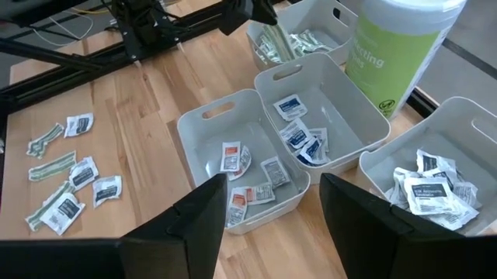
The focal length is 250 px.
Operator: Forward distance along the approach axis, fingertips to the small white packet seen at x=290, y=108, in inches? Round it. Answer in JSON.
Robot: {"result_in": 14}
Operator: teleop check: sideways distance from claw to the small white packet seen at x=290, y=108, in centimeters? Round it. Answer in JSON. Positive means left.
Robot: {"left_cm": -6}
